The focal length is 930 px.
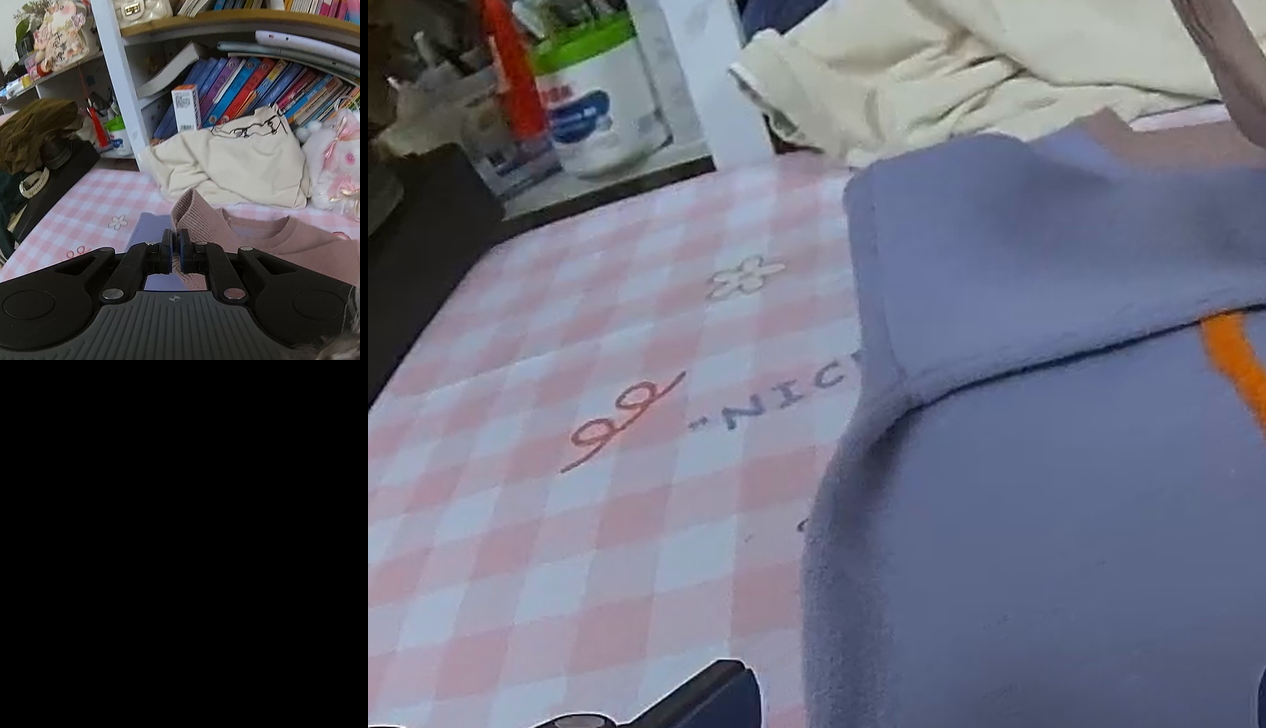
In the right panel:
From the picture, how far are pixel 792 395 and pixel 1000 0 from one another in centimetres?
29.0

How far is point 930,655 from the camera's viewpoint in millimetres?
214

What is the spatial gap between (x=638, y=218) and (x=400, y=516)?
25.3cm

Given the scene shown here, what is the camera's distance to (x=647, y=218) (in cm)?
55.2

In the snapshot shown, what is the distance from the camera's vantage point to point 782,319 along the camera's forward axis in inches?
15.52

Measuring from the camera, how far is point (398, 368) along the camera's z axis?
1.615 ft

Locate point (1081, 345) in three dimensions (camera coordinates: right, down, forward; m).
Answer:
(0.085, -0.007, 0.292)

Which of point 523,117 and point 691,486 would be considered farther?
point 523,117

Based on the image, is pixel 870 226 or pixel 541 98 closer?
pixel 870 226

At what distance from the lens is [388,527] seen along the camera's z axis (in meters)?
0.358

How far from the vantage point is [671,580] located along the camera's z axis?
0.913ft

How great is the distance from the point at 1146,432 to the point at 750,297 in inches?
8.38

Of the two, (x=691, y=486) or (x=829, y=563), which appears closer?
(x=829, y=563)

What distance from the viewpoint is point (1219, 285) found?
0.296 meters

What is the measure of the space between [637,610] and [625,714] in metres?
0.039

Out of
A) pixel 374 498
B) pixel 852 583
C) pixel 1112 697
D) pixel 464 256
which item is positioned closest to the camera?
pixel 1112 697

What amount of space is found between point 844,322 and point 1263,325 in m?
0.165

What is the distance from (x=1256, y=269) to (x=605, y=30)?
1.557 ft

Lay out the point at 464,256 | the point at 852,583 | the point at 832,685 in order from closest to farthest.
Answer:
the point at 832,685, the point at 852,583, the point at 464,256

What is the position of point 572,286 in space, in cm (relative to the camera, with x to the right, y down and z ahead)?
(-13.5, -4.3, 50.1)

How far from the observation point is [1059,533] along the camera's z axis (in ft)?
0.770

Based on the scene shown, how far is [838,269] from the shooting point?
41.8 cm

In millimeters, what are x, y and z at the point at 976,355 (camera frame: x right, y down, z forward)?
(51, -3, 299)
